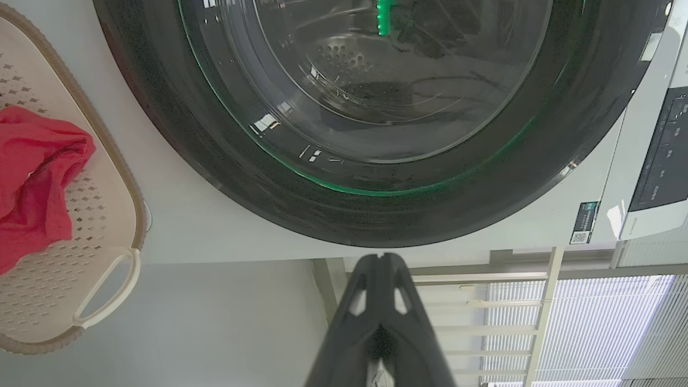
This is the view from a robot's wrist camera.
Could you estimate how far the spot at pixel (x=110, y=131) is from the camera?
19.0 in.

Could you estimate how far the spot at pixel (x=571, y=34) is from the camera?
12.9 in.

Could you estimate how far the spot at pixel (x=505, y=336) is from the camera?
70.3 in.

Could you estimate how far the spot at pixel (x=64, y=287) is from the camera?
17.5 in.

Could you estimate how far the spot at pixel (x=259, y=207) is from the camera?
17.7 in.

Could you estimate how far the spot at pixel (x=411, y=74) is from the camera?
16.4 in.

